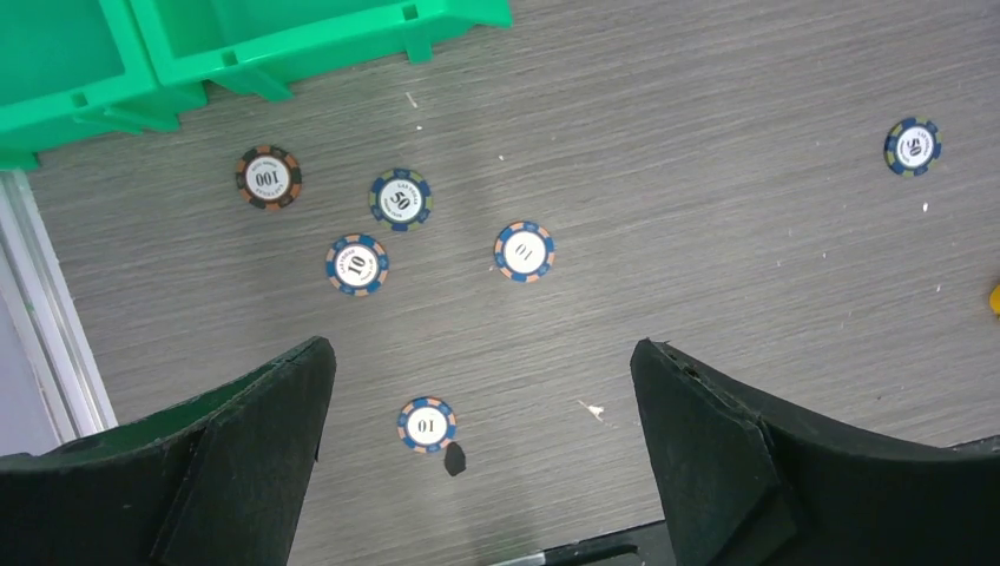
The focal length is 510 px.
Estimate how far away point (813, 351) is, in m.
0.374
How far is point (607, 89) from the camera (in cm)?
33.3
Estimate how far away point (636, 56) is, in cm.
33.1
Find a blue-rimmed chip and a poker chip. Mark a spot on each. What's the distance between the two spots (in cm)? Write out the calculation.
Blue-rimmed chip: at (401, 201), depth ~ 33.2 cm
Poker chip: at (355, 256), depth ~ 33.6 cm
Difference in the image plane ~ 4.7 cm
Depth difference = 33.6 - 33.2 = 0.4 cm
Total distance = sqrt(difference in the image plane**2 + depth difference**2) = sqrt(4.7**2 + 0.4**2) = 4.7 cm
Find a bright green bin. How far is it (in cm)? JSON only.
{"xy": [339, 32], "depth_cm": 24.1}
